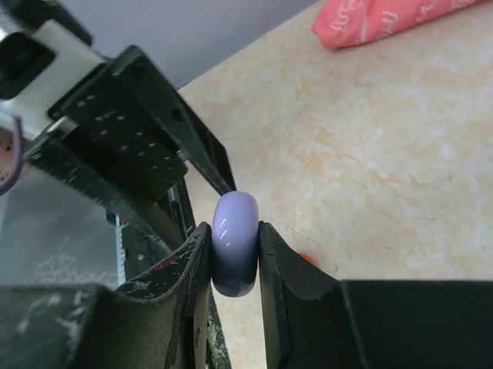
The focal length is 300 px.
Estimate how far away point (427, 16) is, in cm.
46.3
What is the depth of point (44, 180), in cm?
73.9
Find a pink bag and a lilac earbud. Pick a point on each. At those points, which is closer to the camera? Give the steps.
Pink bag: pixel (347, 23), depth ≈ 49.0 cm
Lilac earbud: pixel (235, 223), depth ≈ 12.3 cm
Compare the depths: 12.3 < 49.0
Closer: lilac earbud
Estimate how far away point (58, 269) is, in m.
0.563
